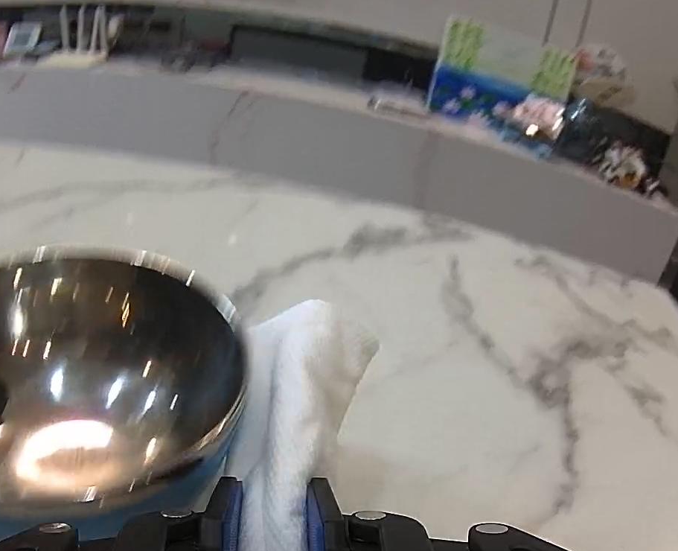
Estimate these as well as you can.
1. Tell me if pixel (415, 428) is farther away than pixel (663, 204). (yes/no)
no
2. Find the distance between pixel (469, 68) and pixel (66, 24). Tell me briefly.
roughly 1217 mm
3. Pixel (341, 334): less than 400 mm from camera? (yes/no)
yes
4. Find the distance between pixel (645, 399) and the camera. Tell me briefly.
Maybe 345 mm.
5. What distance is pixel (469, 68) from the camera at? Tell me briefly.
About 1488 mm.
6. Identify the one closer to the camera: pixel (66, 24) or pixel (472, 264). Tell me briefly.
That's pixel (472, 264).
7. How long would a straight line from pixel (645, 399) to pixel (415, 428) be? Tell me briefly.
Roughly 194 mm.
